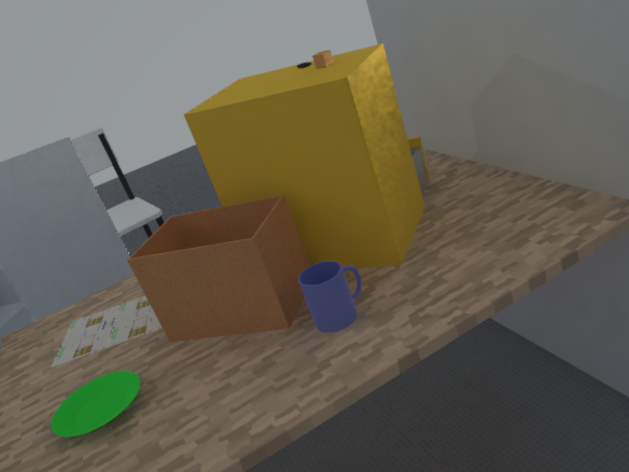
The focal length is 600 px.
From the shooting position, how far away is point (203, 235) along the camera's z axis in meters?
1.442

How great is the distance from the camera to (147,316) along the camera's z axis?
1.518 meters

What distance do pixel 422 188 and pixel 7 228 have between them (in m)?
1.462

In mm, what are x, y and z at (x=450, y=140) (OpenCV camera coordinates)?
(418, -292, 1803)

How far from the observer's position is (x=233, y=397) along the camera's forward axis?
1113mm

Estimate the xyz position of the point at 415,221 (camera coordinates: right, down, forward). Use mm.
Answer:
(252, -36, 1476)

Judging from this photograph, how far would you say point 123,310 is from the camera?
158.9 centimetres

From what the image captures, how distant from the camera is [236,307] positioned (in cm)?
126.7

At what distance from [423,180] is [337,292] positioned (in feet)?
1.992

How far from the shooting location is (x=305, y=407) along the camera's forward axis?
3.351 feet

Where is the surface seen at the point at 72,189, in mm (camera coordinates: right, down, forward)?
(-856, -166, 2167)

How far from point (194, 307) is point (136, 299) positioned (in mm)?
399

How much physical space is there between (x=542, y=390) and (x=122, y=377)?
1.166 m

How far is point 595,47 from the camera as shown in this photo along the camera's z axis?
1.184 metres

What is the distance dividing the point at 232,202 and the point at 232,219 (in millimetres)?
47

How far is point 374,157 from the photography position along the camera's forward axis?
1.257 m

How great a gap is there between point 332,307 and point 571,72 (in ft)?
2.389

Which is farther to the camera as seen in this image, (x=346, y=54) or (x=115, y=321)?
(x=115, y=321)

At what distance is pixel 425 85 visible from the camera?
1790 mm
